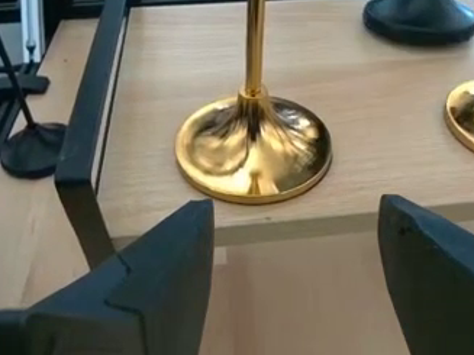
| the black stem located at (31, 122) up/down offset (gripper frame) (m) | down: 0.082 |
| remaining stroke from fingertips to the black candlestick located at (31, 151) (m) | 0.295 |
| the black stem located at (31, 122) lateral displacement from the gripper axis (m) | left: 0.216 |
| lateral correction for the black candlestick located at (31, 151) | left |
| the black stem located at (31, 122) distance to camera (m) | 0.424 |
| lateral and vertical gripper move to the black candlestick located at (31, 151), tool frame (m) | left: 0.215, down: 0.106 |
